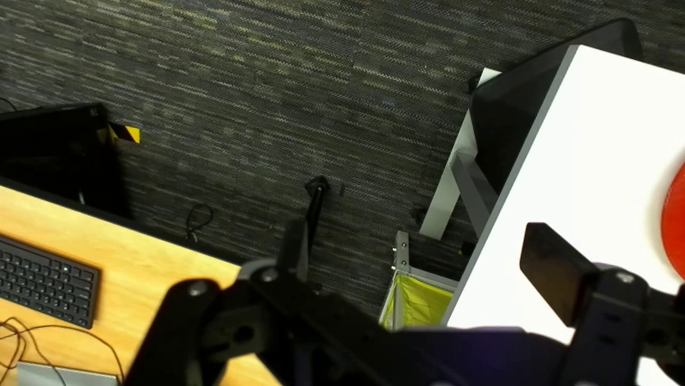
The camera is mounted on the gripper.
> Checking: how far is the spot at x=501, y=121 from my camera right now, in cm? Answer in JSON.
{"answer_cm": 109.0}
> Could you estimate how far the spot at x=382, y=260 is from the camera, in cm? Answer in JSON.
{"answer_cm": 146.4}
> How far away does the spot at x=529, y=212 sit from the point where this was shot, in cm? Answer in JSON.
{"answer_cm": 51.7}
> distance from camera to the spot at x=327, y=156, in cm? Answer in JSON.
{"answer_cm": 138.2}
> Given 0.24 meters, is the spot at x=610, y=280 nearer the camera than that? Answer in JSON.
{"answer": true}
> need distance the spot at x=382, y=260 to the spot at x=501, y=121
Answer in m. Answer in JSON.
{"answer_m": 0.652}
